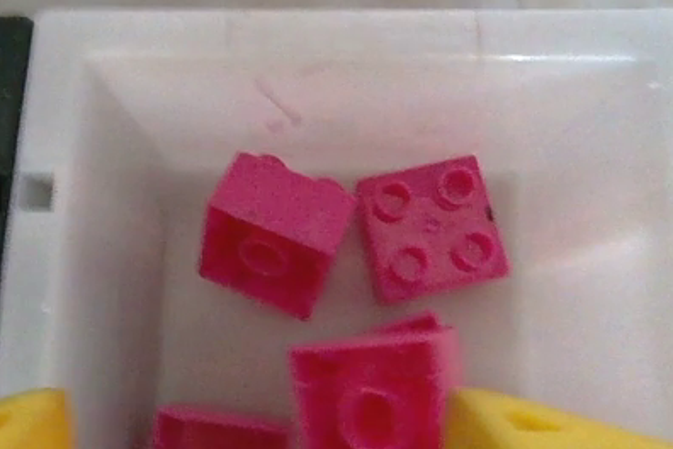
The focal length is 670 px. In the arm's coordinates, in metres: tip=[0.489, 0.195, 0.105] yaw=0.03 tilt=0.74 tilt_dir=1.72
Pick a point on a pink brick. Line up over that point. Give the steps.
Pink brick: pixel (371, 415)
Going straight down, the gripper lands at: (293, 396)
Offset right in the picture: about 0.018 m
Offset up in the picture: about -0.002 m
Picture right, in the arm's axes = (cos(yaw), sin(yaw)) = (cos(0.03), sin(0.03)) = (1.000, 0.030)
Picture up, in the arm's axes = (-sin(yaw), cos(yaw)) = (-0.030, 1.000)
Move = offset right * picture right + offset up * picture up = 0.018 * (1.000, 0.030) + (-0.002) * (-0.030, 1.000) = (0.018, -0.001) m
Target = tip + move = (0.489, 0.195) + (0.018, -0.001) = (0.507, 0.194) m
Length of the move = sqrt(0.018^2 + (-0.001)^2) = 0.018 m
Lined up before moving (within 0.02 m)? 0.018 < 0.02, so yes
